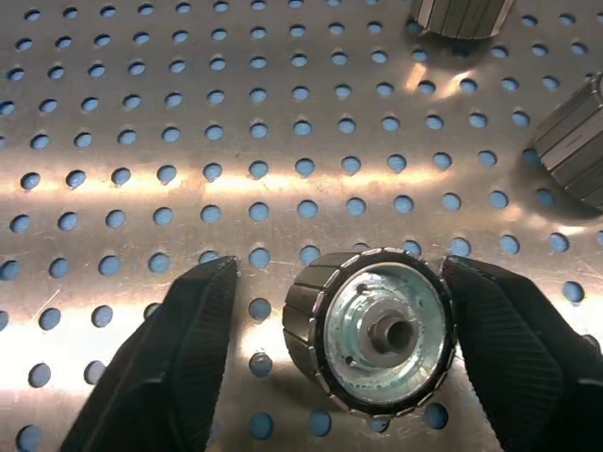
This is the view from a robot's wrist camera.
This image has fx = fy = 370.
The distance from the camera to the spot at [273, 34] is 0.155 m.
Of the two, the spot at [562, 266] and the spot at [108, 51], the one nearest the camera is the spot at [562, 266].
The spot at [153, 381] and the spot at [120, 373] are 0.007 m apart.
